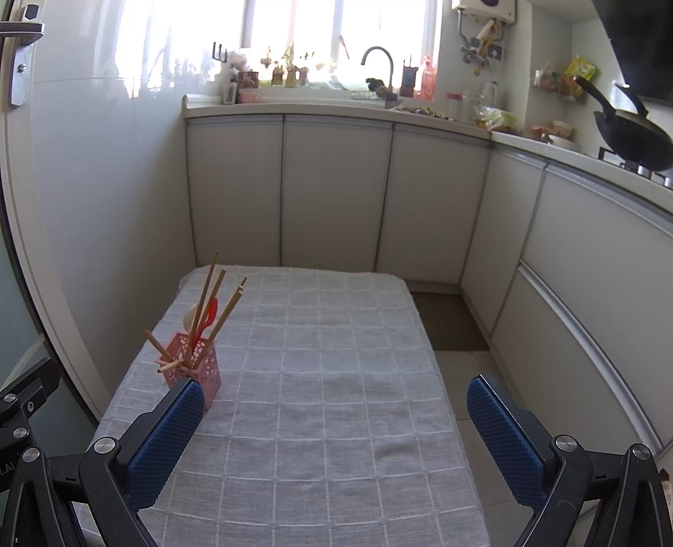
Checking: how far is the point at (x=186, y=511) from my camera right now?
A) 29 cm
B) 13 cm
A) 29 cm
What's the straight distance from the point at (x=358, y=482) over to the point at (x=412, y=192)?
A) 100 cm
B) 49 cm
A) 100 cm
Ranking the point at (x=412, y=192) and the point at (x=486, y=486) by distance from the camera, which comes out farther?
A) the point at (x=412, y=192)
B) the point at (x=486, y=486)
A) the point at (x=412, y=192)
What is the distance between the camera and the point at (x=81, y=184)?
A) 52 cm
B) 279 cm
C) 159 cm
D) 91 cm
A) 52 cm
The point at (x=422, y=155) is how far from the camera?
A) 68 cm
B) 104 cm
B) 104 cm
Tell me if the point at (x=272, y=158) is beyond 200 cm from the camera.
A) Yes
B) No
B) No
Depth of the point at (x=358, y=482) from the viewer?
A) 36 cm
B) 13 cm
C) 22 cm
A) 36 cm
